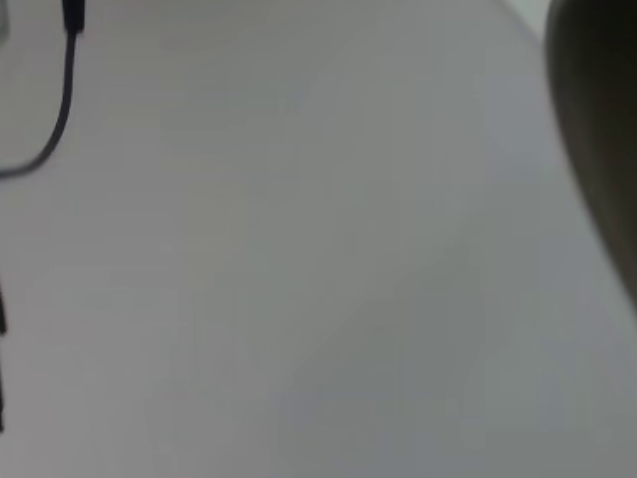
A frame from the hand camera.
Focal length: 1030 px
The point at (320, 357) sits 54.3 cm from the camera.
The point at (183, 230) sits 58.0 cm from the camera.
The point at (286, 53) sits 63.0 cm from the camera.
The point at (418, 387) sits 53.3 cm from the camera.
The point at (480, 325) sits 54.8 cm from the camera.
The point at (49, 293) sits 56.6 cm from the camera.
